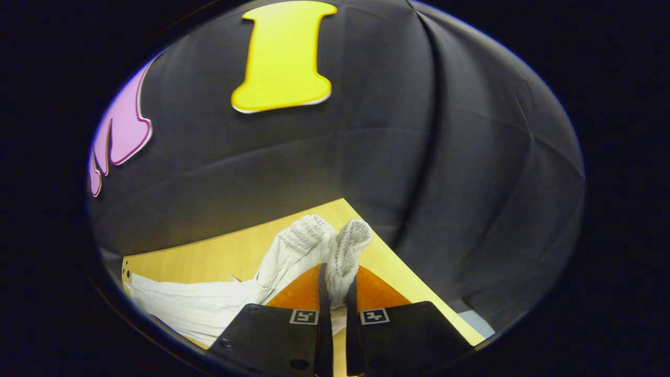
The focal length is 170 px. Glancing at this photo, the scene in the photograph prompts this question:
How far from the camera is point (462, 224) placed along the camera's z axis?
1.212 ft

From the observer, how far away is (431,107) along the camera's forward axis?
0.346 m

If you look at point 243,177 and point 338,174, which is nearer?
point 243,177

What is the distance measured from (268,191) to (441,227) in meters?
0.489

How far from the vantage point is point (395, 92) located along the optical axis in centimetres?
29.4

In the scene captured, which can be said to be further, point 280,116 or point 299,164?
point 299,164

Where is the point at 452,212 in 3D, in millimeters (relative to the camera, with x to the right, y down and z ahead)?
(329, 65, 386)

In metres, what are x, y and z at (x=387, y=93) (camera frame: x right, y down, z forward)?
(0.110, -0.240, 0.289)

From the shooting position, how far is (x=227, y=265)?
0.308 metres

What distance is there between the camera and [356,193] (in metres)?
0.474

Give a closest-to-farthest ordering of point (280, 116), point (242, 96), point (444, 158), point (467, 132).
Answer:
point (242, 96) < point (280, 116) < point (467, 132) < point (444, 158)

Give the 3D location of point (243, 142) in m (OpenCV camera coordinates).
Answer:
(-0.163, -0.099, 0.249)

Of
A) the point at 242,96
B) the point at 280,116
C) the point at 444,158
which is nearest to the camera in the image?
the point at 242,96

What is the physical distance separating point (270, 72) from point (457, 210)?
55.0 centimetres

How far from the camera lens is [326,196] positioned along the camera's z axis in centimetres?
44.9

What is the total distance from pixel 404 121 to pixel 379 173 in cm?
17.3

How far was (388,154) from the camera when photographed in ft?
1.336

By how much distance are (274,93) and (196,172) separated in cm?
22.1

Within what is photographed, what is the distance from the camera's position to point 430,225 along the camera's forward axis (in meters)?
0.451

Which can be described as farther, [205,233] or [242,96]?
[205,233]

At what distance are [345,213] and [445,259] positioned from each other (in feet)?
1.297

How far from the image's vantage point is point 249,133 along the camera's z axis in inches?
9.53

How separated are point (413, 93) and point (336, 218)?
408 mm
